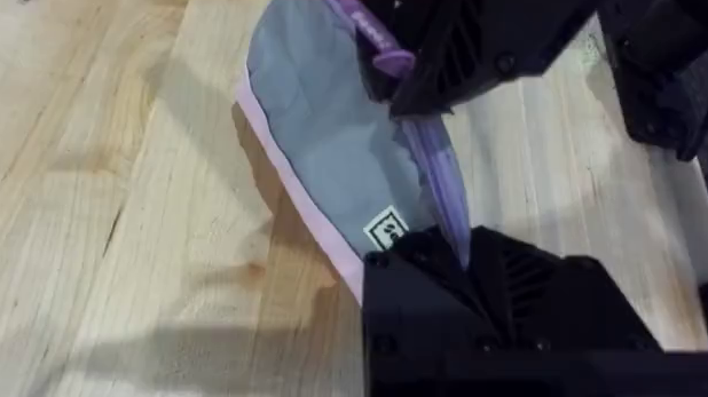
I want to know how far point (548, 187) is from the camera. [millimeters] Approx. 325 mm
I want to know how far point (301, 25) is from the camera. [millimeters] Approx. 222 mm
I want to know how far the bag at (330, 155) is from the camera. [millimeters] Approx. 218 mm
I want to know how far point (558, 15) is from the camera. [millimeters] Approx. 120 mm
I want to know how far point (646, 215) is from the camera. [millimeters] Approx. 333 mm
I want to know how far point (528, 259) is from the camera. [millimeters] Approx. 162 mm
